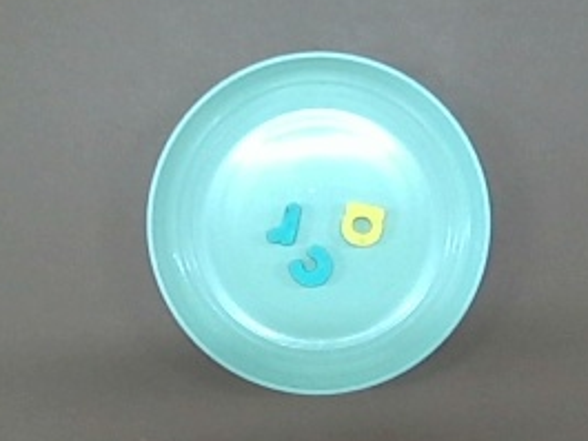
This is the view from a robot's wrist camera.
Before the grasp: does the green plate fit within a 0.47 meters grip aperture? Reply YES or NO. YES
